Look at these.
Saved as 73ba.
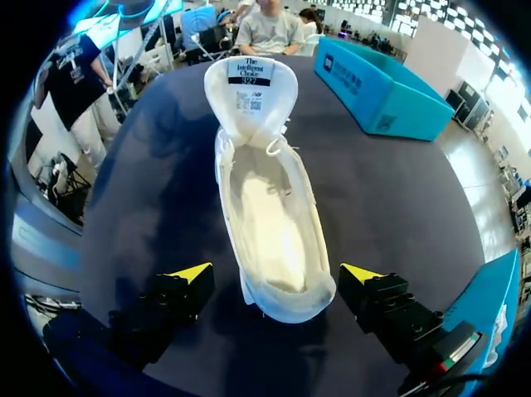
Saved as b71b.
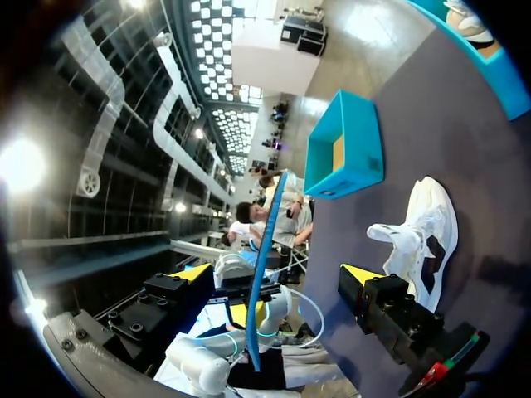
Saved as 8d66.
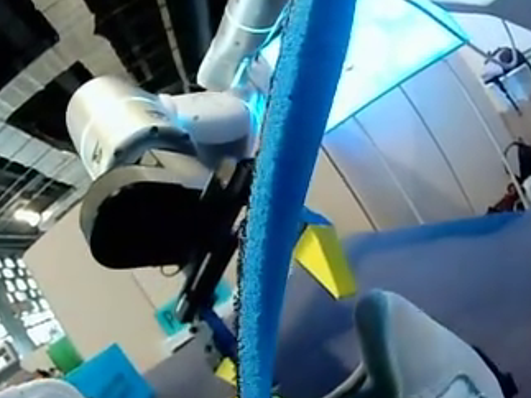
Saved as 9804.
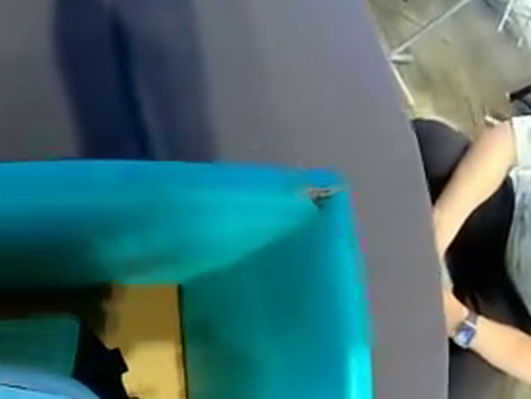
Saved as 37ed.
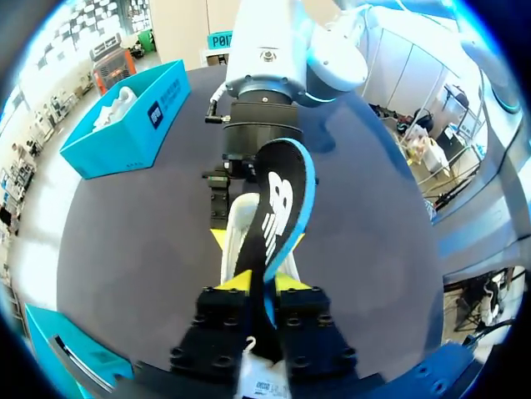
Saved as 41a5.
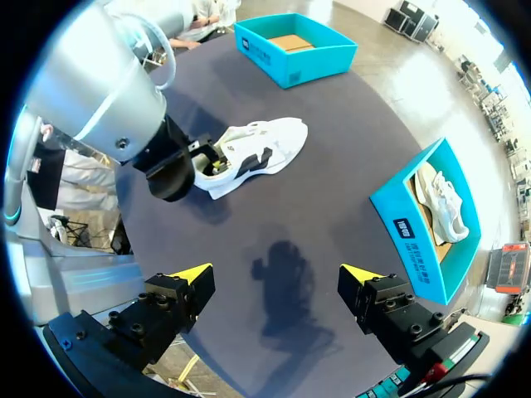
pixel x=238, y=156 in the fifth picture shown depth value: 13.3 cm
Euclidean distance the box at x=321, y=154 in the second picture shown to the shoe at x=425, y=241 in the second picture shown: 68.6 cm
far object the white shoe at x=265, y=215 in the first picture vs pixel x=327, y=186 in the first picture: pixel x=327, y=186 in the first picture
